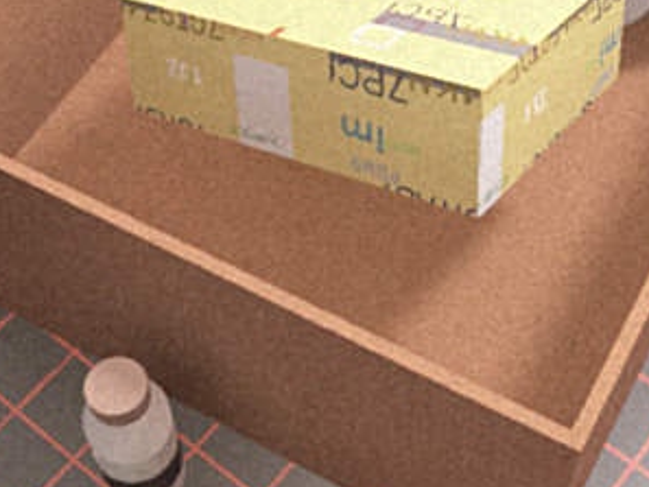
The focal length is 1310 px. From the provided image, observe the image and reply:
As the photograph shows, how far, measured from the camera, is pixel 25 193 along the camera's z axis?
61.0cm

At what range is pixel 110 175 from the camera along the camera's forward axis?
31.66 inches

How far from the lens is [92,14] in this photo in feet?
2.710

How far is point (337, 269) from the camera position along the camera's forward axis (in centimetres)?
76.4

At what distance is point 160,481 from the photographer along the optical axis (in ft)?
2.189
